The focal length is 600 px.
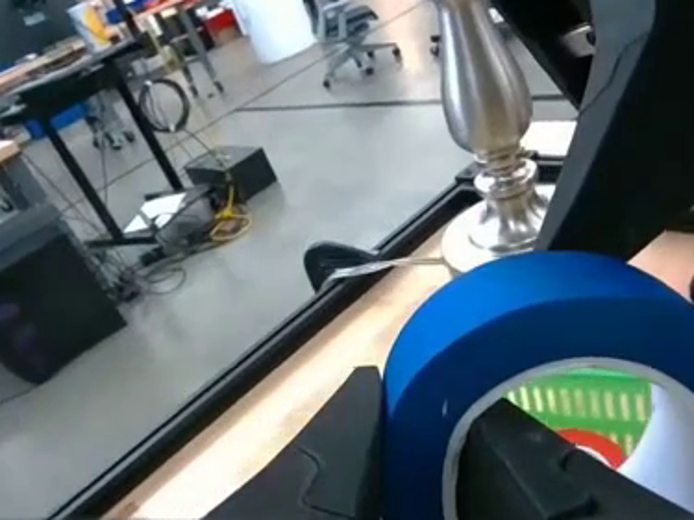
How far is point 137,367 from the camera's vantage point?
2458 mm

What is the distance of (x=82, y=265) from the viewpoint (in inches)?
106.15

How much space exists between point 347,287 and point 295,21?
547.1 centimetres

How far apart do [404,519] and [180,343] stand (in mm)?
2535

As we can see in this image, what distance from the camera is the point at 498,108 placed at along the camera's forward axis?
1.346 ft

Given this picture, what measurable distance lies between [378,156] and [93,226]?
68.99 inches

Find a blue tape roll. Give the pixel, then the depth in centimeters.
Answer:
(589, 398), 29.9 centimeters

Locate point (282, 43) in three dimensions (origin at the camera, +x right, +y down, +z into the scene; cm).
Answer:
(-58.5, -195.9, 554.9)

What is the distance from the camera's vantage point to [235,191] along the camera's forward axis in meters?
3.62

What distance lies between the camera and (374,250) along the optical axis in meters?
0.54

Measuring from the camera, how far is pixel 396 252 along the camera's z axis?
54.0 centimetres

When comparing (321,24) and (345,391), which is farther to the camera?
(321,24)

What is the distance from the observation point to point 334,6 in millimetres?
5364

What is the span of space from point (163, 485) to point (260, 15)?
5.54 metres

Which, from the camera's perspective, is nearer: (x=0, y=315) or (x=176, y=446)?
(x=176, y=446)

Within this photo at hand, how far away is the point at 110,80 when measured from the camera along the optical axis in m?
3.40

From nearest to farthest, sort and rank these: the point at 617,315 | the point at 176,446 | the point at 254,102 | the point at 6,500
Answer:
the point at 617,315
the point at 176,446
the point at 6,500
the point at 254,102

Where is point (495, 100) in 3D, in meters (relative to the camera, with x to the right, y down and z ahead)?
(0.101, -0.108, 0.409)
